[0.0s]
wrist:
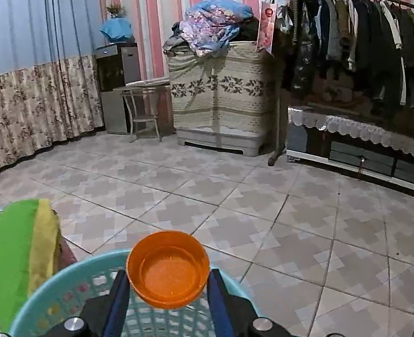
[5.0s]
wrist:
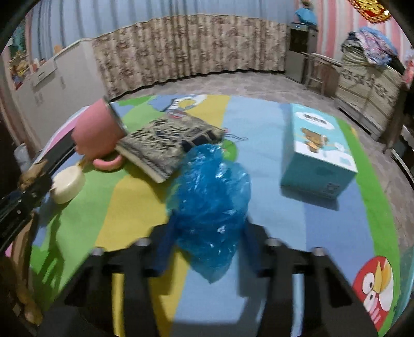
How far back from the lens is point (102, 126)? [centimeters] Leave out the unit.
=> 16
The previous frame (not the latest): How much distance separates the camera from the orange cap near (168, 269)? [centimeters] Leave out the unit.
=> 11
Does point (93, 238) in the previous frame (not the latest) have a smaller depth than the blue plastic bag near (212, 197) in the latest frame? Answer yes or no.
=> no
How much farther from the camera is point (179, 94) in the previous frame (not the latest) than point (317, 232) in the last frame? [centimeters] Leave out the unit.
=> 194
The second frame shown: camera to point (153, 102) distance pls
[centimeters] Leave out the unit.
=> 29
